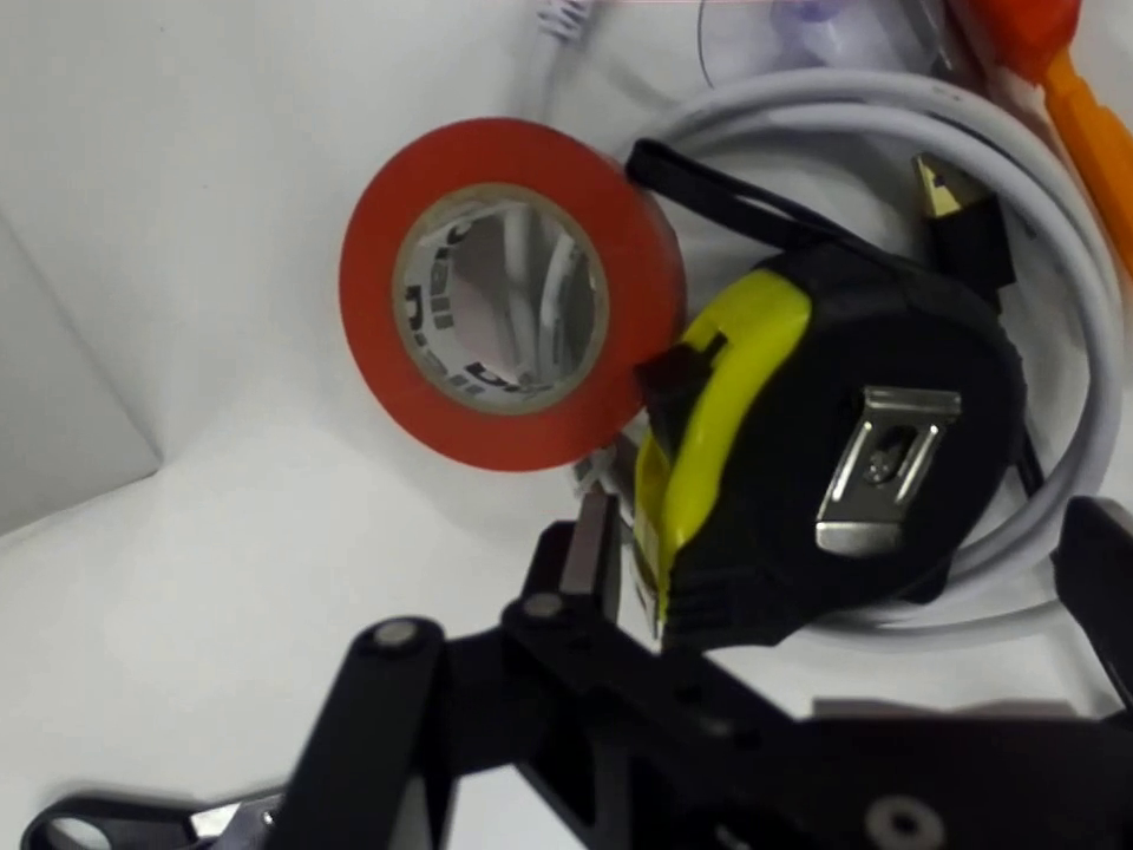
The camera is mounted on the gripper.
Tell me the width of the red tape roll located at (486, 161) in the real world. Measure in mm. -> Looks like 63 millimetres.
